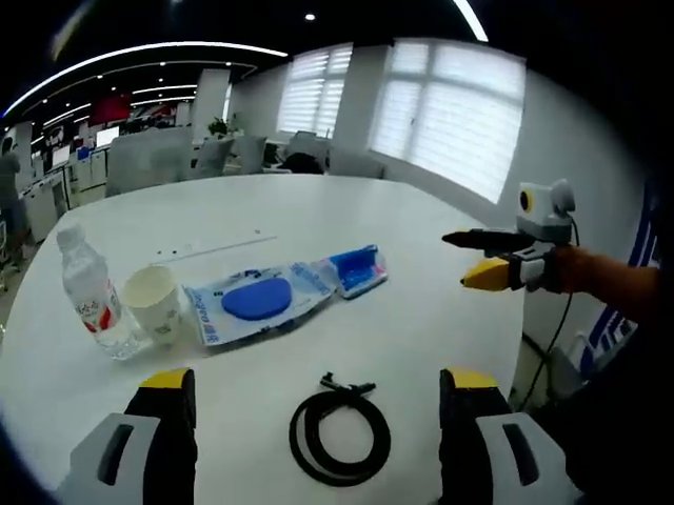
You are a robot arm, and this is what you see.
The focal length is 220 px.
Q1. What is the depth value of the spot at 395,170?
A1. 91 inches

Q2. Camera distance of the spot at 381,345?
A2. 12 inches

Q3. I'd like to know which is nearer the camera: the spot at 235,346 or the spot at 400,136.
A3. the spot at 235,346

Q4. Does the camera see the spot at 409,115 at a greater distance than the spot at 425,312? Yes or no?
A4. yes

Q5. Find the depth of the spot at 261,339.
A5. 11 inches

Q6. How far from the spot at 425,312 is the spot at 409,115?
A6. 98 inches

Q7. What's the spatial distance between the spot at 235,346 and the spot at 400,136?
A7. 104 inches

